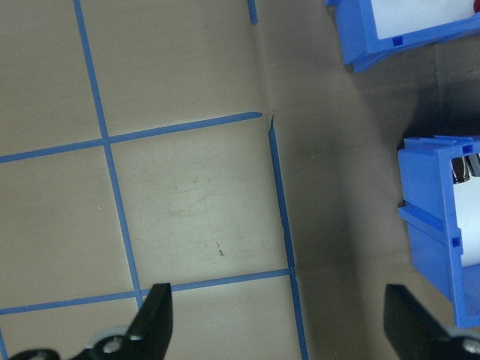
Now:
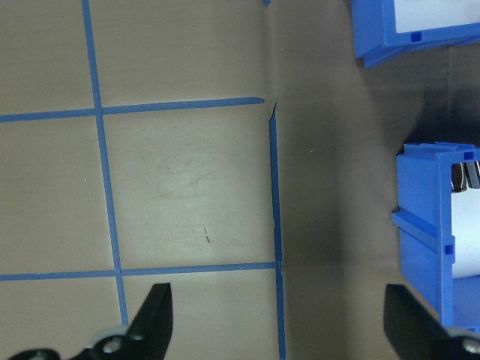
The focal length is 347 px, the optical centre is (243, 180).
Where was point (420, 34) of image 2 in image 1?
[401, 38]
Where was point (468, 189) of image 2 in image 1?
[471, 178]
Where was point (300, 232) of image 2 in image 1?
[310, 236]
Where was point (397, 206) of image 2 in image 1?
[402, 201]
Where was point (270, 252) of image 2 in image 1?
[282, 259]
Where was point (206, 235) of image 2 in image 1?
[219, 249]
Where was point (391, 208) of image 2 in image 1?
[397, 203]
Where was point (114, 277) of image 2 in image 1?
[134, 298]
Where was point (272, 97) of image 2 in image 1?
[269, 110]
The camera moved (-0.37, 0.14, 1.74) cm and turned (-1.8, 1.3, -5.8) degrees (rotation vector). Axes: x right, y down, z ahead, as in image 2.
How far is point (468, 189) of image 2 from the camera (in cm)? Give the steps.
In image 1: (471, 178)
Lens distortion: small
Without the rotation = (471, 178) rotated by (1.8, -1.3, 5.8) degrees = (459, 190)
Parallax in x = 459 - 468 = -9 px, too small to triangulate
Depth by eye ≈ 47.7 cm
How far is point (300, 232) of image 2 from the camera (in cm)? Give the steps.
In image 1: (310, 236)
Lens distortion: small
Without the rotation = (310, 236) rotated by (1.8, -1.3, 5.8) degrees = (296, 231)
Parallax in x = 296 - 300 = -4 px, too small to triangulate
Depth by eye ≈ 50.2 cm
